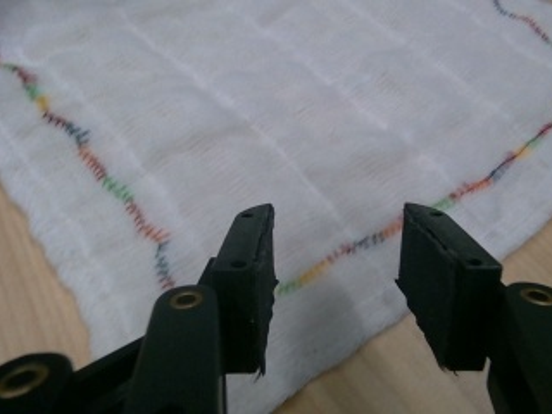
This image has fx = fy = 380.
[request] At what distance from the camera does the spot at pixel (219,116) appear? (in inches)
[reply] ~6.5 inches.
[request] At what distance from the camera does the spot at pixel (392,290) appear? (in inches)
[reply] ~5.2 inches.
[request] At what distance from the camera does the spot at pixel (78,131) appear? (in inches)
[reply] ~6.3 inches.
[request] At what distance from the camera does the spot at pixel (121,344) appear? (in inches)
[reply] ~4.8 inches.
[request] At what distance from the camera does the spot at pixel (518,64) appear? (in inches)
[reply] ~7.3 inches.
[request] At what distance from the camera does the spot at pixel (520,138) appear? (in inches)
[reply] ~6.5 inches.
